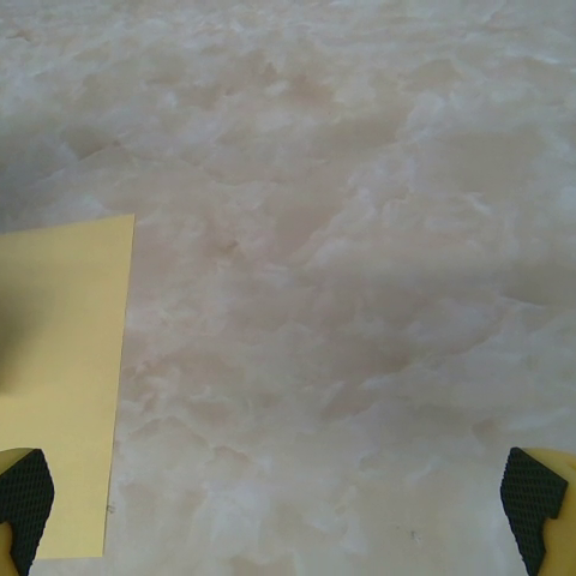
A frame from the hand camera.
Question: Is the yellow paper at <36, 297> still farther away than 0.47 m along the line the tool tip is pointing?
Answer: no

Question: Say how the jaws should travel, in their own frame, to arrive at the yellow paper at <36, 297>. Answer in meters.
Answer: left by 0.150 m, then down by 0.058 m, then forward by 0.197 m

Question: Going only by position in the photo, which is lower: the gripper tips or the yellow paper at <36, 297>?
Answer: the gripper tips

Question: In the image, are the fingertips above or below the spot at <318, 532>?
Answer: above

